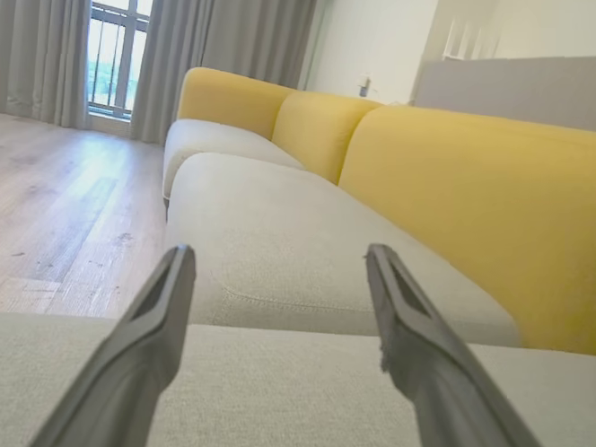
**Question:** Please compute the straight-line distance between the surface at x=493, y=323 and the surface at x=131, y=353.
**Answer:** Estimated: 29.9 inches.

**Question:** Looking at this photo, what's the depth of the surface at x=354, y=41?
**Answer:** Somewhere near 103.9 inches.

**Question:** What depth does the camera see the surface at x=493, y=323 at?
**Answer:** The surface at x=493, y=323 sits about 28.9 inches away.

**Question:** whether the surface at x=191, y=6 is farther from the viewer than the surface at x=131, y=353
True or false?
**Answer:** True

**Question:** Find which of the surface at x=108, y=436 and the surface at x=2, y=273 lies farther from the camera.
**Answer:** The more distant is the surface at x=2, y=273.

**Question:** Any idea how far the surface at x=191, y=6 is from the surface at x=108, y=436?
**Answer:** The distance is about 146.1 inches.

